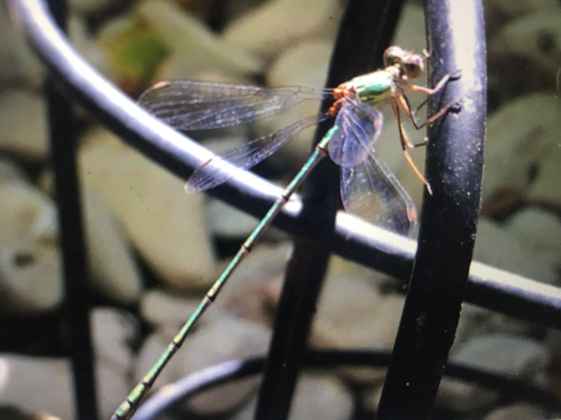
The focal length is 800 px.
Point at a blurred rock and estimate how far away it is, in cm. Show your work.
Location: (151, 210)
Opposite edges: (88, 133), (210, 283)
Size in the image = √((210 − 88)² + (283 − 133)²) = 193 px
Physical size ≈ 5.0 cm
Depth = focal length × physical size ÷ size in the image = 800 × 5.0 ÷ 193 = 20.7 cm
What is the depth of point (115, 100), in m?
0.098
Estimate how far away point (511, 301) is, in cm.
8.1
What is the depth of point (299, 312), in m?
0.116
